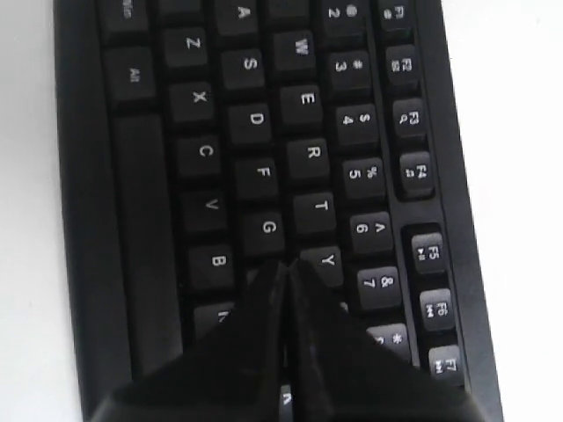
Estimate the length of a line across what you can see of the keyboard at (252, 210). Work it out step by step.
Physical span ≈ 14.4 cm
Edge pixels: (63, 210), (470, 210)
Span in the image = 470 - 63 = 407 px
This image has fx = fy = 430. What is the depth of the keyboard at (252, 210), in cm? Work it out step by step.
Depth = focal length * physical span / span in the image = 430 * 14.4 / 407 = 15.2 cm
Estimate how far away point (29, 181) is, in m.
0.163
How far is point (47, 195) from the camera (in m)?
0.163
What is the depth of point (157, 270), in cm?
14.7
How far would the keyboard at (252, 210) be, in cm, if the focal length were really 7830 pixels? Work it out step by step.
Depth = focal length * physical span / span in the image = 7830 * 14.4 / 407 = 277.0 cm
